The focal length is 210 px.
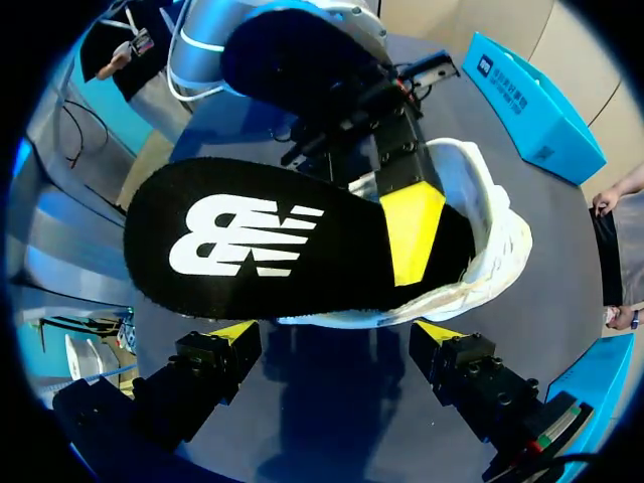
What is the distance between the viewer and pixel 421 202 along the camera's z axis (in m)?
0.077

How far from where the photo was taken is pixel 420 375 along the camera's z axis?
0.176 metres

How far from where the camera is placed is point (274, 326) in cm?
19.3

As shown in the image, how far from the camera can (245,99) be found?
0.293 m

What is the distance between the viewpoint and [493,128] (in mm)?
276

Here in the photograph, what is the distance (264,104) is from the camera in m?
0.284

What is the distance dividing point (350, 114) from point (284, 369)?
218 millimetres

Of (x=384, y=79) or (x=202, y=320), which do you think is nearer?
(x=384, y=79)

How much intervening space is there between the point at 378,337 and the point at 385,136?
17.4 centimetres

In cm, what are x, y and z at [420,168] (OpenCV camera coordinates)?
(3.3, -3.2, 7.6)

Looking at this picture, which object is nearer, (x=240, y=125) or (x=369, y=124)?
(x=369, y=124)

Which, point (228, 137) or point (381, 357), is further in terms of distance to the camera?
point (228, 137)

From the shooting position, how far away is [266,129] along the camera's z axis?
0.868 ft

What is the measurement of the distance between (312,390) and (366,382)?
5.5 centimetres

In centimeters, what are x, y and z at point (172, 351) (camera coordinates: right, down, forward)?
(-20.3, 12.9, 18.0)

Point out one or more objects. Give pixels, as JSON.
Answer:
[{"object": "insole", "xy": [273, 236]}, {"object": "shoe", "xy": [498, 236]}]

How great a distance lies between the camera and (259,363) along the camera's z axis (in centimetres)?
18.2

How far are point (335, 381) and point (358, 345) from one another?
4.5 cm
